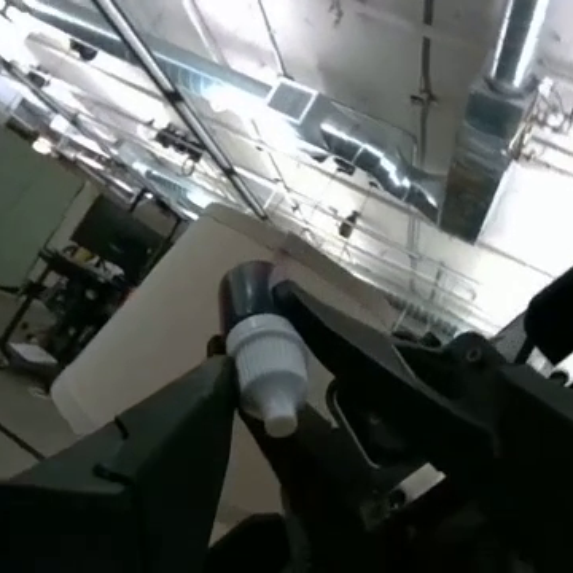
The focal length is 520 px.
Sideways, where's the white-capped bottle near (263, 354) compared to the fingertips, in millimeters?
Left by 22 mm.

